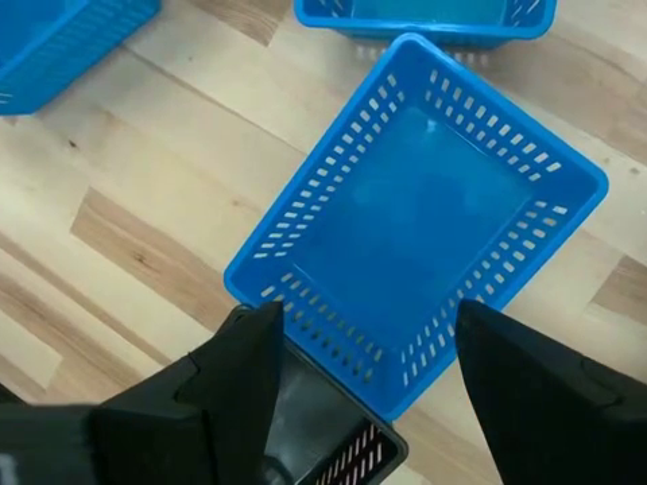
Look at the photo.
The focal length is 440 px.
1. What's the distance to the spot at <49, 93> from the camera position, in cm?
29.5 centimeters.
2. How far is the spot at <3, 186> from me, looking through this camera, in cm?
32.7 centimeters.
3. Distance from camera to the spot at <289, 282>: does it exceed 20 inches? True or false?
False.
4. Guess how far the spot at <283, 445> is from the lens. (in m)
0.295 meters.
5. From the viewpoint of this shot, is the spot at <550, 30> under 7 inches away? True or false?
False.
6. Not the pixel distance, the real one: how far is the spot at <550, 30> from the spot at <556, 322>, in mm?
161 millimeters.
